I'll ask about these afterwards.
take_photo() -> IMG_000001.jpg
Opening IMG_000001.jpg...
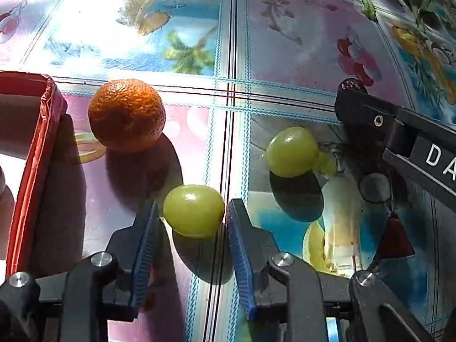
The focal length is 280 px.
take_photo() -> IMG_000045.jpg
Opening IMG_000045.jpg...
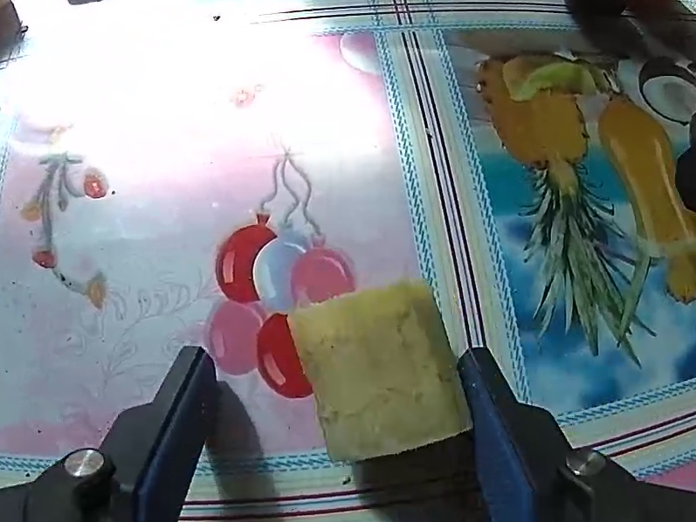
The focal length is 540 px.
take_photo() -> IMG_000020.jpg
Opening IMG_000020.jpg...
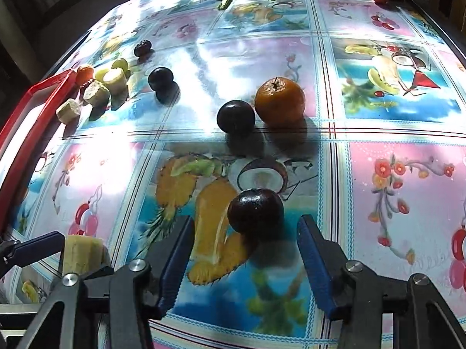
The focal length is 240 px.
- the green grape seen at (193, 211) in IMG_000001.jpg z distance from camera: 112 millimetres
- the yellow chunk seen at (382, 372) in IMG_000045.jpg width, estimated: 29 millimetres
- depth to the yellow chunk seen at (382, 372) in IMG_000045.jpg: 104 millimetres
